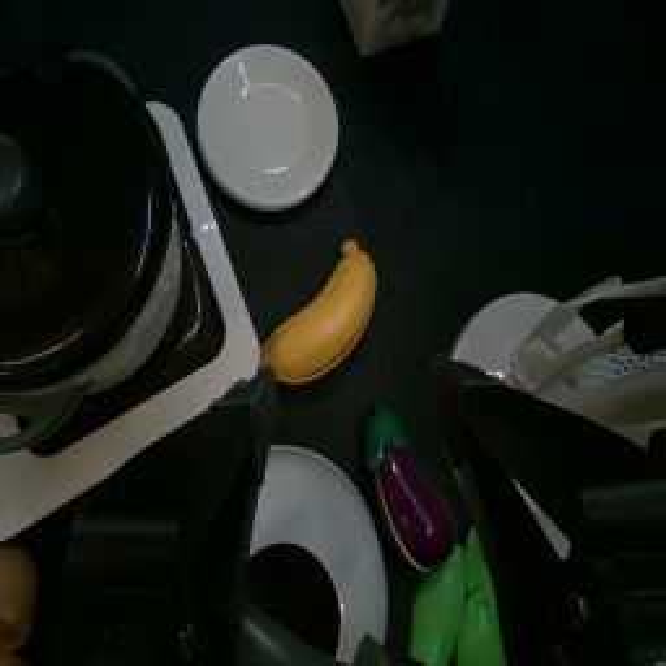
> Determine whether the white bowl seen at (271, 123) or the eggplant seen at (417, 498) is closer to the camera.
eggplant
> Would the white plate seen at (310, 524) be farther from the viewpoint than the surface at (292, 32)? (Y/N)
N
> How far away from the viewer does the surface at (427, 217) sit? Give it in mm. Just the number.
316
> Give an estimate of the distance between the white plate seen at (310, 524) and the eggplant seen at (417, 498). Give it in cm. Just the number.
6.5
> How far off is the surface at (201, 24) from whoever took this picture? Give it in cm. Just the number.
31.7
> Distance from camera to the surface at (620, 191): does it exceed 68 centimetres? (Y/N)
N
